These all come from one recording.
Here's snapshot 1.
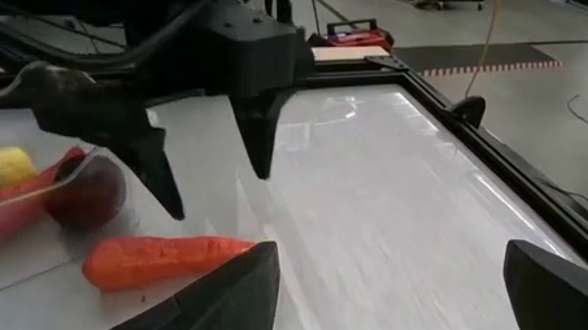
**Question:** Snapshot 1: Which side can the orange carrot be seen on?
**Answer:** Left.

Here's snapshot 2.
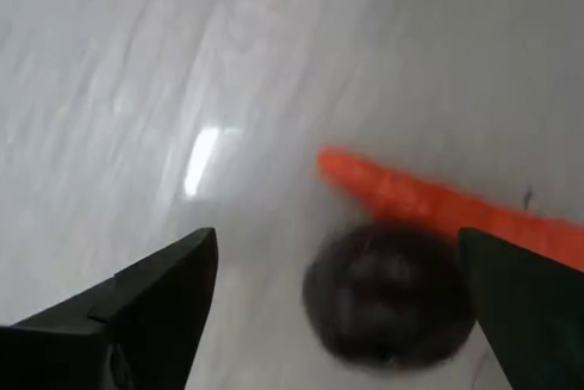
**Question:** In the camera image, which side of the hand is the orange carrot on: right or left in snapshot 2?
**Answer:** Right.

